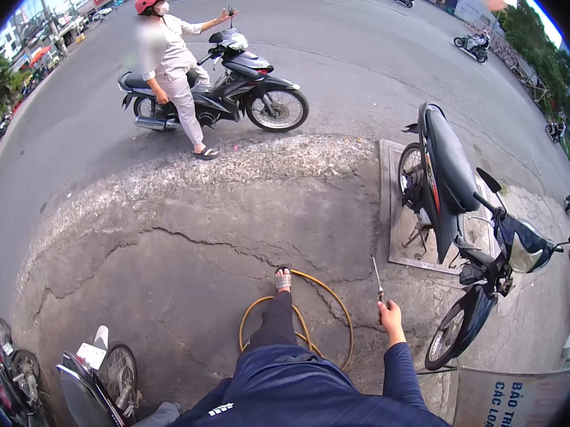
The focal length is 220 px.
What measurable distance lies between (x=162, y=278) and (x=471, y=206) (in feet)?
6.69

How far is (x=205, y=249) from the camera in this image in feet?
4.85

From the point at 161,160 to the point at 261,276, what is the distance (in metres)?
1.41

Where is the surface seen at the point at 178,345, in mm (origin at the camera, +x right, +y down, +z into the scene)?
(-724, 899, 1176)

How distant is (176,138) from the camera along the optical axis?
6.509 ft

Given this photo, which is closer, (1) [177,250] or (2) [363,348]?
(2) [363,348]

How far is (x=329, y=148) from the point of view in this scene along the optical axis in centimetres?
193.5

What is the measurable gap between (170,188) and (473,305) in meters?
2.21

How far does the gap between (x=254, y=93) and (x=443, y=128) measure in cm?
139.5

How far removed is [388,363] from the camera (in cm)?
43.1

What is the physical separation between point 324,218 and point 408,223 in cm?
74.5

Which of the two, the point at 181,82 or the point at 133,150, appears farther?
the point at 133,150

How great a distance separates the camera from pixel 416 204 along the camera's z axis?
4.365 feet

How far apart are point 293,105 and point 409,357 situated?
1.91 m

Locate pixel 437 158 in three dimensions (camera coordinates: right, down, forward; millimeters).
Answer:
(924, -337, 1064)

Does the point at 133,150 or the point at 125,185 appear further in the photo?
the point at 133,150

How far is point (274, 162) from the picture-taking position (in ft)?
5.85

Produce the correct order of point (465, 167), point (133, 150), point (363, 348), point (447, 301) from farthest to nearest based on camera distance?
point (133, 150) → point (447, 301) → point (363, 348) → point (465, 167)

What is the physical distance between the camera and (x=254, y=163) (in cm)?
176.1

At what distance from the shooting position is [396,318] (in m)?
0.54

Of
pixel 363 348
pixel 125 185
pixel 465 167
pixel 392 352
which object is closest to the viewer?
pixel 392 352

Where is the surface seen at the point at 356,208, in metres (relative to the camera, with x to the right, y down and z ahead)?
(0.570, -0.041, 1.690)

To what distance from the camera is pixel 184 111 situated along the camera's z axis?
1446mm
